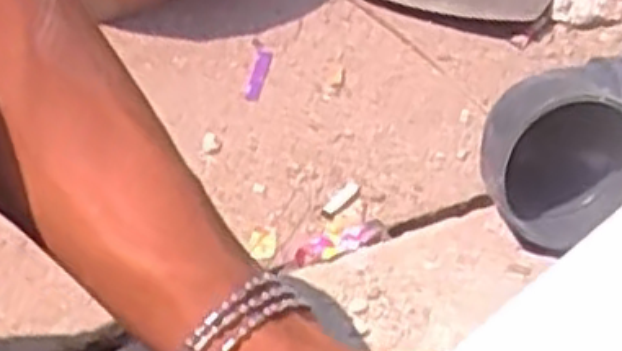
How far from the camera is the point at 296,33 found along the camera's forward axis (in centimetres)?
82.9

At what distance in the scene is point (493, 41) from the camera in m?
0.82

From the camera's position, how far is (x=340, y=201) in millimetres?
710

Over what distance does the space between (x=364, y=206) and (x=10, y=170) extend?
0.38 metres

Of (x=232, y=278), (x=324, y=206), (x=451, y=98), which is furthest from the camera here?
(x=451, y=98)

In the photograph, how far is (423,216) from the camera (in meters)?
0.69

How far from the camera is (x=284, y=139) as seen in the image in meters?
0.74

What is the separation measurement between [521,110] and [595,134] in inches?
1.79

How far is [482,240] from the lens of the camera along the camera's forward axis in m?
0.65

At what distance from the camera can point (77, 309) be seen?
0.64 metres

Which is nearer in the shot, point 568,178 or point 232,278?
point 232,278

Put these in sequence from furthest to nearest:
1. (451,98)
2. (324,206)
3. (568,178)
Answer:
(451,98) > (324,206) > (568,178)

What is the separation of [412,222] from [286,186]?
0.299ft

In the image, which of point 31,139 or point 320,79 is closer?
point 31,139

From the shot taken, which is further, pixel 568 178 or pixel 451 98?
pixel 451 98

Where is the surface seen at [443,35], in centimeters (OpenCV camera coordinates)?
(10.5, -11.1, 82.8)

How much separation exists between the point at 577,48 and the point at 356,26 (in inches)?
6.83

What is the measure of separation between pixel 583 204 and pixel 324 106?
218 millimetres

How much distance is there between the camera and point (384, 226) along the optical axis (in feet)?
2.27

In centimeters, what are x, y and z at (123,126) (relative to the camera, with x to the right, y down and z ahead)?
(-6.4, -1.7, 35.6)

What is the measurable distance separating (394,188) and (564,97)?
14.3 centimetres

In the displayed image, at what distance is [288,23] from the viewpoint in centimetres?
83.9

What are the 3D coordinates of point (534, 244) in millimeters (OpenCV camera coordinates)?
(138, 42, 649)
